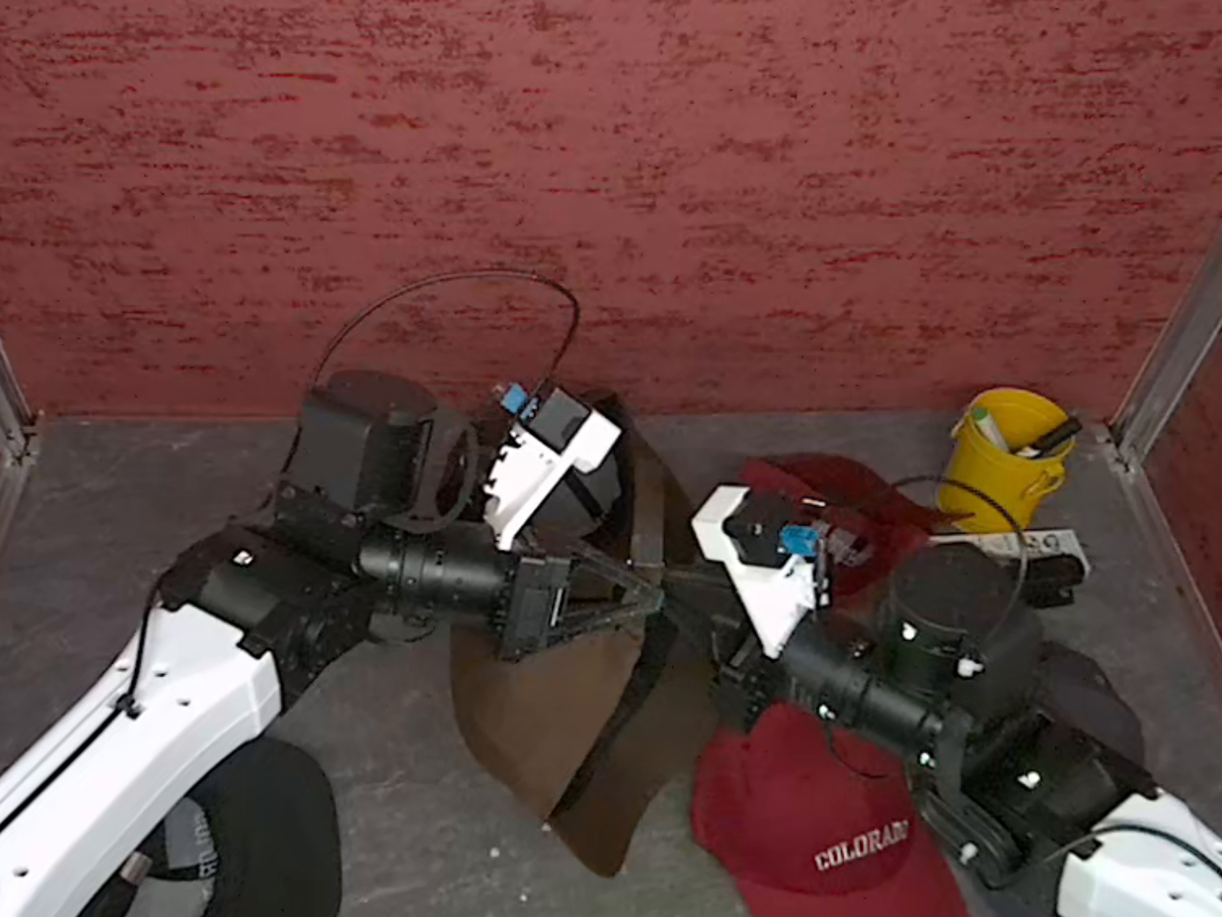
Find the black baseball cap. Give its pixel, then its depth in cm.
(242, 869), 90.1 cm
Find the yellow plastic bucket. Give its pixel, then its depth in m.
(1008, 447), 1.108 m
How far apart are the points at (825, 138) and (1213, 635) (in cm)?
61.1
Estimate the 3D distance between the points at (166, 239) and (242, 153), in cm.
12.7
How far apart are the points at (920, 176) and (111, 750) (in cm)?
85.9
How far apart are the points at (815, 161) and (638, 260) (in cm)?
17.9
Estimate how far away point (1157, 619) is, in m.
1.102
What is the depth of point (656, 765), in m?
0.870
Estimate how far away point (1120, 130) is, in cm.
100.2
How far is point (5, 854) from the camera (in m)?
0.450
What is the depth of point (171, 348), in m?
1.190
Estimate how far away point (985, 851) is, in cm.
55.7
